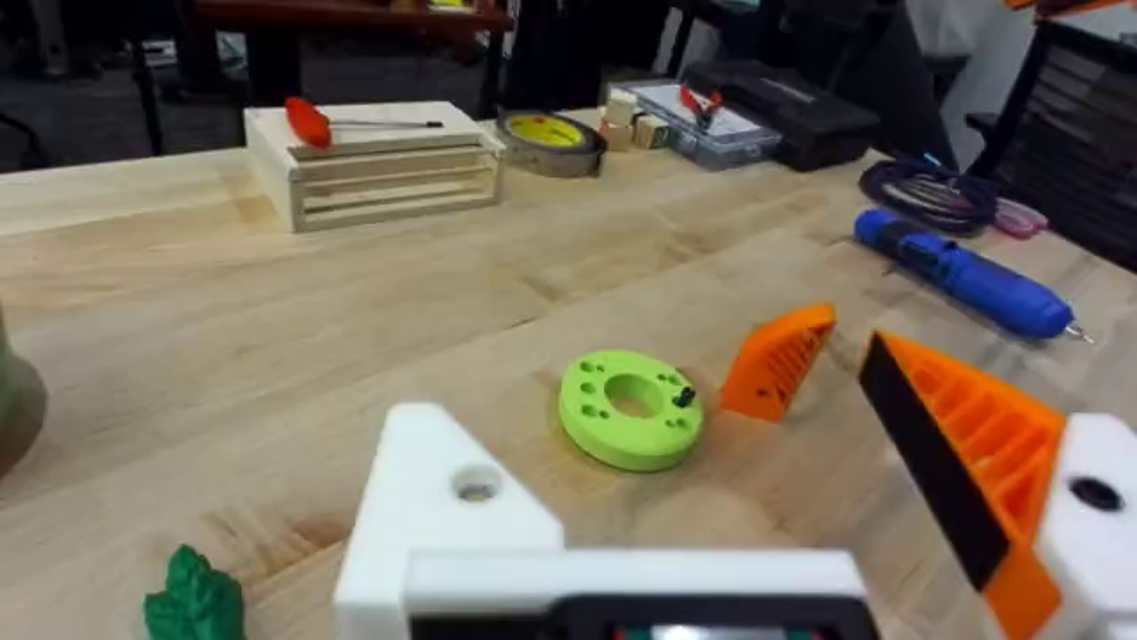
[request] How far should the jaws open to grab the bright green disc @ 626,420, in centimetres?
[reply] 8.5 centimetres
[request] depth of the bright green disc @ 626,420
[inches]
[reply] 14.6 inches
